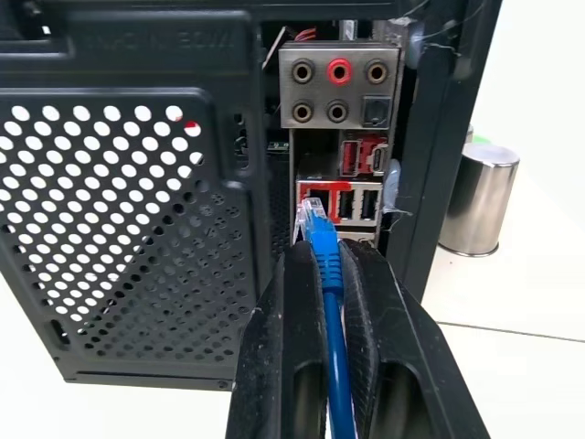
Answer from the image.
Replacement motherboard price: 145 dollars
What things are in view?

A black computer case with a panel of ports, a blue cable held in a black gripper, and a silver cylinder are in view.

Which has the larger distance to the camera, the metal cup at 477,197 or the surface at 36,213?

The metal cup at 477,197

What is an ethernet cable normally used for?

Connecting devices to a network.

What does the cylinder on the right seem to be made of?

It seems to be made of shiny metal.

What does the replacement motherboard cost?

The replacement motherboard costs 145 dollars.

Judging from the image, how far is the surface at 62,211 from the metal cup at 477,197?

~27.6 cm

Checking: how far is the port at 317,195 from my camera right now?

~13.7 cm

